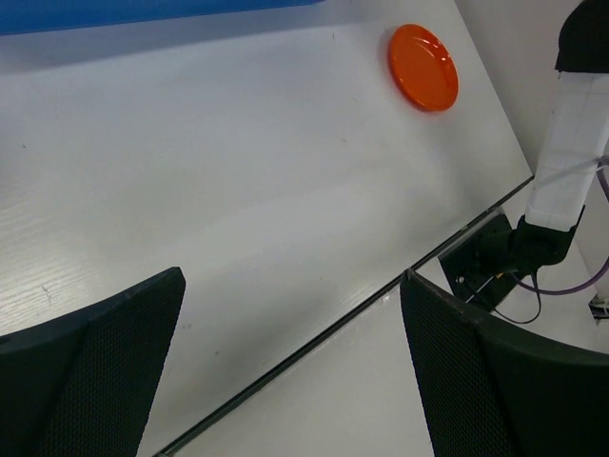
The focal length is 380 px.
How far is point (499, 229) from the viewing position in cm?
61.9

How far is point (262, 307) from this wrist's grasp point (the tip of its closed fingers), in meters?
0.26

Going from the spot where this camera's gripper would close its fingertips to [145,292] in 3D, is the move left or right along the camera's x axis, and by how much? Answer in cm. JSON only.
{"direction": "left", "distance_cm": 4.3}

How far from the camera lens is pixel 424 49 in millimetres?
621

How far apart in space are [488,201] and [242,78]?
45.7cm

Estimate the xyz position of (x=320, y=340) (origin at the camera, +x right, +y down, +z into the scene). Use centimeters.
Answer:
(1.8, 12.2, 42.3)

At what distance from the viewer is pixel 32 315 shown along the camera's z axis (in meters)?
0.30

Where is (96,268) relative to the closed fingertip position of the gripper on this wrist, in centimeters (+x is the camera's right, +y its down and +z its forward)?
(-17.6, 1.6, 17.5)

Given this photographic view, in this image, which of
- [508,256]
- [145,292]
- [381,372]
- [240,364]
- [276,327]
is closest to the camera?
[145,292]

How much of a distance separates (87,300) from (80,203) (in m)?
0.09

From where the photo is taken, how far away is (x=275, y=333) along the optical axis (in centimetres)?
39.8

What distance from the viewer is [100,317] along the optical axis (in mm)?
92

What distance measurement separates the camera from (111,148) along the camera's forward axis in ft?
1.15

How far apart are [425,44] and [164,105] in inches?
18.07

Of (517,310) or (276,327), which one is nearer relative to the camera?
(276,327)

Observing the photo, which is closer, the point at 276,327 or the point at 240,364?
the point at 240,364

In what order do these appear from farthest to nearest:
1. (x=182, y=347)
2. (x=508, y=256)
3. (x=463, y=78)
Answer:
(x=463, y=78)
(x=508, y=256)
(x=182, y=347)

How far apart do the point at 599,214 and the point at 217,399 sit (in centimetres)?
75.5

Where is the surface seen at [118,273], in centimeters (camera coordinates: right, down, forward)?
(-16.7, 3.7, 33.3)

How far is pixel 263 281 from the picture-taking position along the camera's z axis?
1.320 feet

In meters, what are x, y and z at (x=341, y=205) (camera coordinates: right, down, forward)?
(0.047, -0.034, 0.476)

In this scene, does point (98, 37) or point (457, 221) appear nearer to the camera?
point (98, 37)

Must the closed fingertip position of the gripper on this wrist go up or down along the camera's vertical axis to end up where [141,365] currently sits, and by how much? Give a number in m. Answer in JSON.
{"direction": "down", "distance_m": 0.023}

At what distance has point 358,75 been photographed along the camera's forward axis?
1.764ft

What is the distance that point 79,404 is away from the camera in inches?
3.18

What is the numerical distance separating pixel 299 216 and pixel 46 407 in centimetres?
37.6

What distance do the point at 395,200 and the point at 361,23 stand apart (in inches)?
10.94
